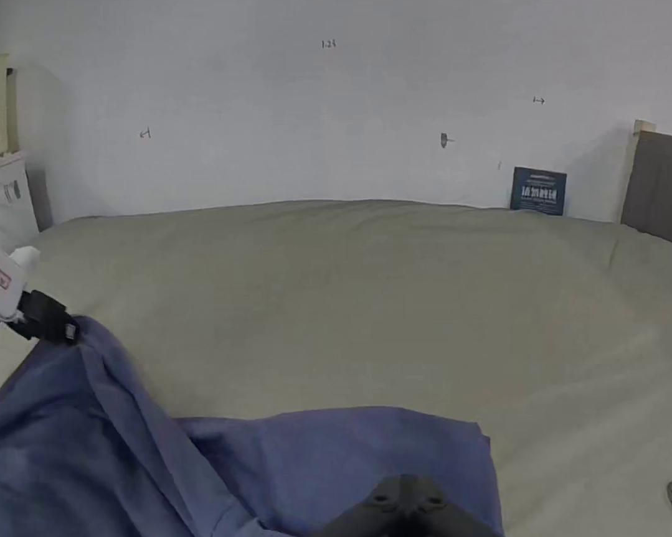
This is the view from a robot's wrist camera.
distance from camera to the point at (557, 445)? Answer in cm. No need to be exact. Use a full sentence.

In this image, the depth of the point at (557, 445) is roughly 22 cm.

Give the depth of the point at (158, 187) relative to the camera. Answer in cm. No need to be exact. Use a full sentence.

The distance from the camera to the point at (158, 187) is 115 cm.

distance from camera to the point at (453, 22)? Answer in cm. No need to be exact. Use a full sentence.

Along the camera's viewing axis, the point at (453, 22) is 82 cm out.

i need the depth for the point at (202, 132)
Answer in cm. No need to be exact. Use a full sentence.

From the viewpoint of this photo, the point at (202, 132) is 106 cm away.

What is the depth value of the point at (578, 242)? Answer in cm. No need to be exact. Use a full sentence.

The point at (578, 242) appears at a camera distance of 63 cm.

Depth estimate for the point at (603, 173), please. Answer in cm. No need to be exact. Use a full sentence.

The point at (603, 173) appears at a camera distance of 88 cm.

